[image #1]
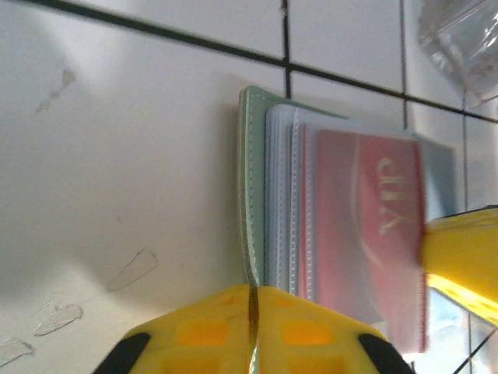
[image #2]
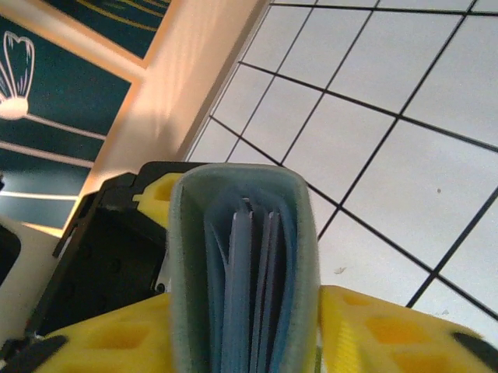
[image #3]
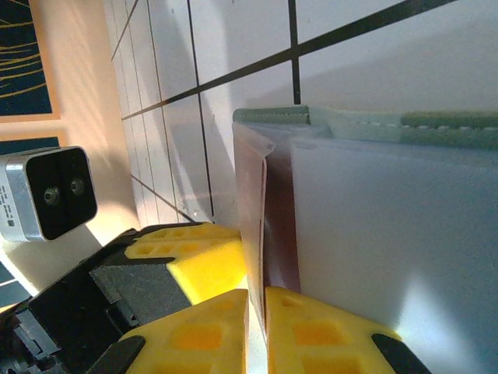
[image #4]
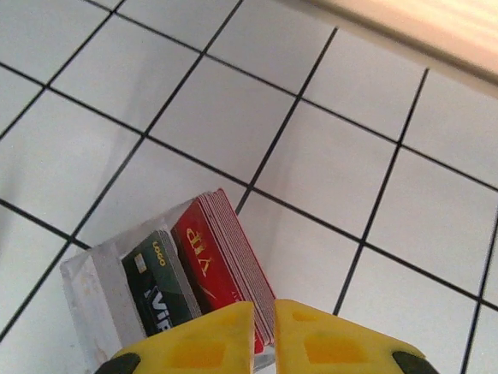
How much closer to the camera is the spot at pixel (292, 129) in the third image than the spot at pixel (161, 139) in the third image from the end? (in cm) 49.1 cm.
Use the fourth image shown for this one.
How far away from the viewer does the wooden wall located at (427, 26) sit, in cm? 33.9 cm.
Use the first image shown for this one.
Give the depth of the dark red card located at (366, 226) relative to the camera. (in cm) 11.3 cm.
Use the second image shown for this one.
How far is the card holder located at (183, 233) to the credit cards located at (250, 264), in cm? 2.0 cm.
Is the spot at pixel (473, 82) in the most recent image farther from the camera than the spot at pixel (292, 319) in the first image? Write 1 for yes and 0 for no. 1
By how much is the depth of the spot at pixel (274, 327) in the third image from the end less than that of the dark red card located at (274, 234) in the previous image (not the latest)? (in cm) 2.9 cm.
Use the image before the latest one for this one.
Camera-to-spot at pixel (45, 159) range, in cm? 15.0 cm.
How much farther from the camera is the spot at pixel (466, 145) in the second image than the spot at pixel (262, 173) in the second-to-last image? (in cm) 13.6 cm.
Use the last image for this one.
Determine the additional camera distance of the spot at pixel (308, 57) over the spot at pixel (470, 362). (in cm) 8.9 cm.
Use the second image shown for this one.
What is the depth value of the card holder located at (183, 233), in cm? 8.5 cm.
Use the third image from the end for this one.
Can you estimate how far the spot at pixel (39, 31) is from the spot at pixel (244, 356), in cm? 53.1 cm.
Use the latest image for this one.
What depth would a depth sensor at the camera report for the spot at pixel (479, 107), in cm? 32.1 cm.
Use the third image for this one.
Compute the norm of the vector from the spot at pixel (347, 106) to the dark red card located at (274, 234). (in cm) 4.7 cm.
